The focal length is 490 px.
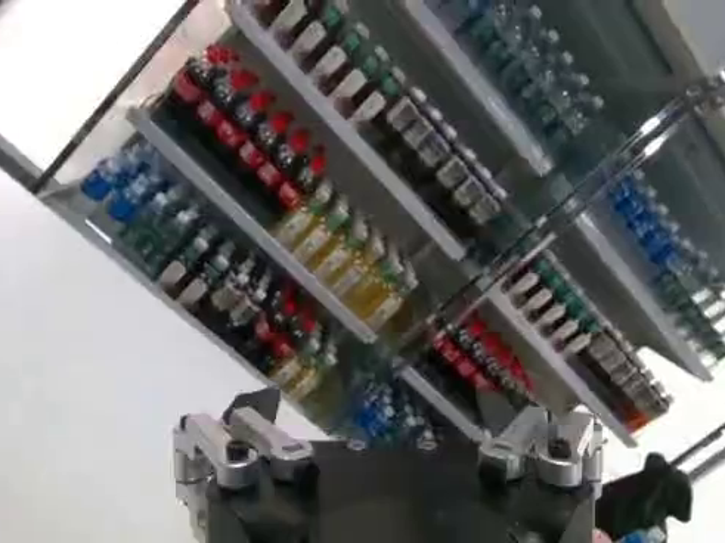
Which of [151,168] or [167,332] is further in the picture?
[151,168]

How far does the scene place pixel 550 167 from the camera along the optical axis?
1.419 m

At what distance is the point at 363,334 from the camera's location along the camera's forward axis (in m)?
1.445

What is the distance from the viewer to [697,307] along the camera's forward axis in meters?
1.635

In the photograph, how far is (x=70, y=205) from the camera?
1256mm

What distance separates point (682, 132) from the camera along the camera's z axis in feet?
5.059

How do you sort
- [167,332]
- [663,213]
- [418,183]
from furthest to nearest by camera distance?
[663,213] > [418,183] > [167,332]

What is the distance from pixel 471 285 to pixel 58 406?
1.078 meters

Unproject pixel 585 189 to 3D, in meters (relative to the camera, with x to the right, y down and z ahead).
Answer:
(0.580, -0.213, 1.276)

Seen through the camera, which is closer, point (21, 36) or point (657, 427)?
point (21, 36)

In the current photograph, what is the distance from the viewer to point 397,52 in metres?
1.509

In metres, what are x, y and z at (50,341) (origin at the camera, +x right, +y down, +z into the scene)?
(-0.257, 0.058, 0.395)

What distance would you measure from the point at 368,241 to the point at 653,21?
92.4 centimetres

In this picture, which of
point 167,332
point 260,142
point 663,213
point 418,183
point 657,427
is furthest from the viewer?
point 657,427

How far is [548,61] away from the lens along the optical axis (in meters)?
1.352

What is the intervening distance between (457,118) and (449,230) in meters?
0.381

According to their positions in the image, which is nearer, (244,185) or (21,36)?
(244,185)

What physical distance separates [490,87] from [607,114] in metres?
0.377

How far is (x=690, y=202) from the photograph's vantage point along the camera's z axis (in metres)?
1.662

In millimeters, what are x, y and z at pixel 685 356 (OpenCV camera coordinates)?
(1103, 290, 1664)

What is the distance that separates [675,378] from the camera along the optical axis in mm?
2184

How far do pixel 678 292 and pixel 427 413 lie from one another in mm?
934
